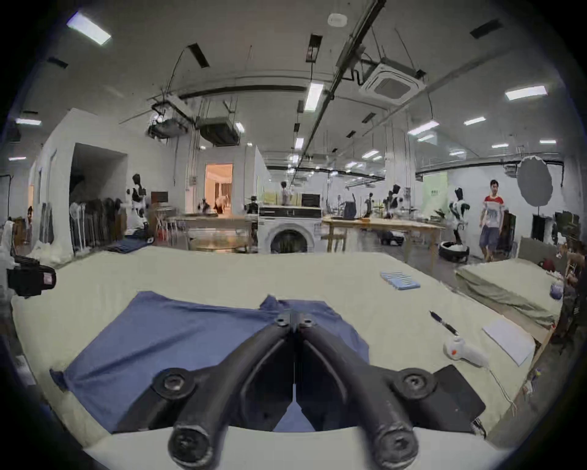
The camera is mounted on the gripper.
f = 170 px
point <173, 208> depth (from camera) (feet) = 15.7
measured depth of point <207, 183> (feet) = 20.3
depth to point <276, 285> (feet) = 2.2
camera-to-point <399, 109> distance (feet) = 13.0
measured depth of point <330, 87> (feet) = 10.7
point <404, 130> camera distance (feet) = 17.6
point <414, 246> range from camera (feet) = 13.0
